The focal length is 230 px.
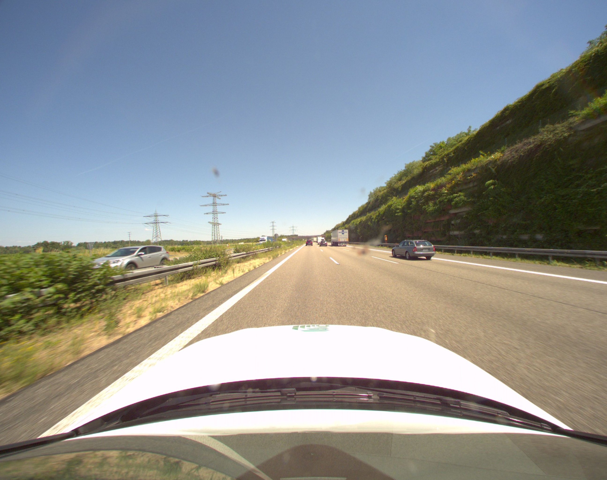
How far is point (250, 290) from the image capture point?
7140mm

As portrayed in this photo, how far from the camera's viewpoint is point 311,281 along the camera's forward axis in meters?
8.48

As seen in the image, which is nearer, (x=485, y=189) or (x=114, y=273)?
(x=114, y=273)

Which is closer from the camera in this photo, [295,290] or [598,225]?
[295,290]

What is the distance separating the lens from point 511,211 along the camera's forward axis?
18.1m

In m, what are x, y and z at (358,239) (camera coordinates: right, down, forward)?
(16.72, 0.14, 74.98)

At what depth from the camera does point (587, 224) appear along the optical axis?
12.9 m

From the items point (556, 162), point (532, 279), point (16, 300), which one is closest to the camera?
point (16, 300)

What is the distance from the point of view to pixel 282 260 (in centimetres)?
1815

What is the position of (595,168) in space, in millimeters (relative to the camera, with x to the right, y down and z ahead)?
(16583, -4001, 13098)

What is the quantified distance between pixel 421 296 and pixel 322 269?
251 inches

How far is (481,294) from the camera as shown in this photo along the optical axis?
19.6 feet

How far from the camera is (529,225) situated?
16.6 meters

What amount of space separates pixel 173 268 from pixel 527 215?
2276cm

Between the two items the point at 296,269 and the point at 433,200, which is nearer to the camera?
the point at 296,269

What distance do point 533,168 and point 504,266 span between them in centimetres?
1087

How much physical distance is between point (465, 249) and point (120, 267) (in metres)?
22.0

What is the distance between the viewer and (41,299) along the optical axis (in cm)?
376

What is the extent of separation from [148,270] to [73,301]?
316 centimetres

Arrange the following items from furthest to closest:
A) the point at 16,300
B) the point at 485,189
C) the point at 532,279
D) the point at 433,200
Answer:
1. the point at 433,200
2. the point at 485,189
3. the point at 532,279
4. the point at 16,300

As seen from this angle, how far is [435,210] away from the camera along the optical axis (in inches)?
1128

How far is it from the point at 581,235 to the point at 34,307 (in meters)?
23.2

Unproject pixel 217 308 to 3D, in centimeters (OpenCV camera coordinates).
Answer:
(-205, 157, 518)
